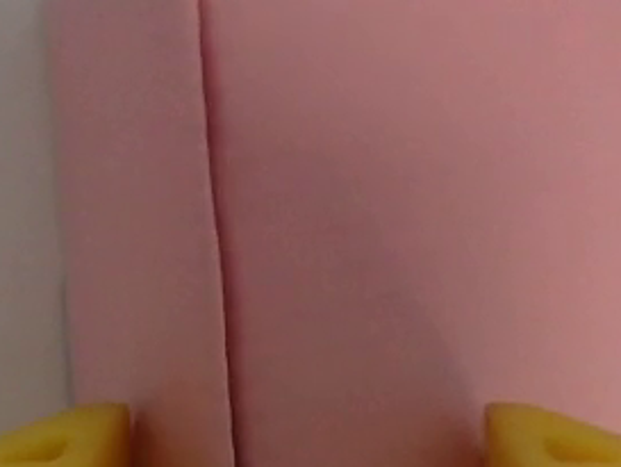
Q1. Quick one: depth of the point at (219,281)? Measure in millimeters. A rough figure will do. Spell it out.
A1. Eighty-one millimetres

Q2. How far is the point at (278,379) from me, looking through this camera? Measure in millimeters. A rough figure will do. Spell it out.
A2. Eighty-four millimetres

Q3. How much distance separates the camera from the point at (444,219)? Measure in millimeters. A rough figure will do. Spell it out.
A3. Ninety-two millimetres

Q4. Which would the camera see as farther away: the point at (3,33) or the point at (535,461)?
A4. The point at (3,33)

Q5. What's the camera depth reading for the point at (133,46)? Measure in millimeters. A rough figure will do. Spell it out.
A5. Eighty-nine millimetres

Q6. distance camera the point at (199,26)
Measure in millimeters. A rough figure will do. Spell it out.
A6. Eighty millimetres

Q7. I need the actual distance from the point at (3,33) to the point at (219,281), not the on-screen one. Measure in millimeters. A rough figure will do. Spell it out.
A7. Fifty-two millimetres

